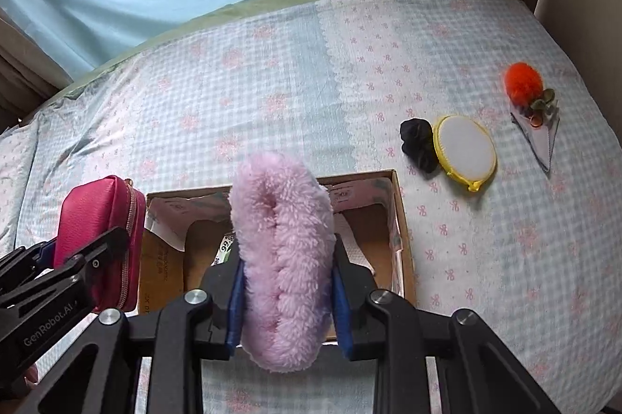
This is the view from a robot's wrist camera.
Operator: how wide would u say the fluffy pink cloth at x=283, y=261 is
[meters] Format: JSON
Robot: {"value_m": 0.029}
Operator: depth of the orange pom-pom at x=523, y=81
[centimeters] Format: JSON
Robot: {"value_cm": 32.5}
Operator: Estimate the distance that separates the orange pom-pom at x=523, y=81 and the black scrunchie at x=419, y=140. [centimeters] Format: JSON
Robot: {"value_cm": 22.3}
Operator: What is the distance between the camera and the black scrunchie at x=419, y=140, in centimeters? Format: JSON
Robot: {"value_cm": 36.2}
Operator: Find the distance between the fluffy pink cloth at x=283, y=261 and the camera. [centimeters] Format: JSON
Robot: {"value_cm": 8.9}
